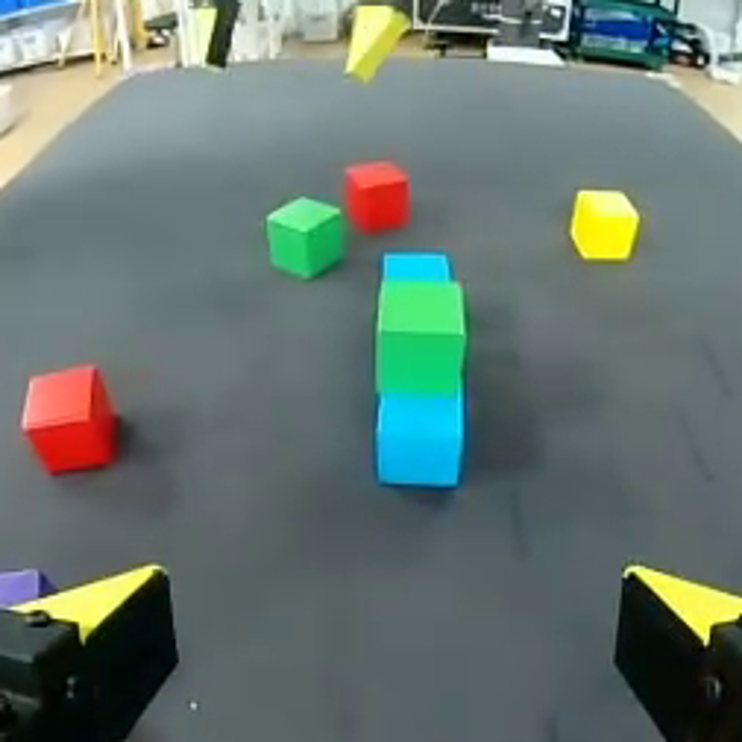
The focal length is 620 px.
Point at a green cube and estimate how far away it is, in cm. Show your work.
Position in the image: (303, 233)
Opposite edges: (268, 237), (344, 237)
Size in the image = 344 - 268 = 76 px
True size ≈ 4.1 cm
Distance from the camera = focal length × true size / size in the image = 620 × 4.1 / 76 = 33.4 cm
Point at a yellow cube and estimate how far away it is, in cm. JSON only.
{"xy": [605, 227], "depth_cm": 34.3}
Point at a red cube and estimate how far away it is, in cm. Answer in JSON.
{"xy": [68, 426], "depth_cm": 21.1}
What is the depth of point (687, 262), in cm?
35.8
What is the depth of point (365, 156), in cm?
44.9
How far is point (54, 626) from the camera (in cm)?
6.7
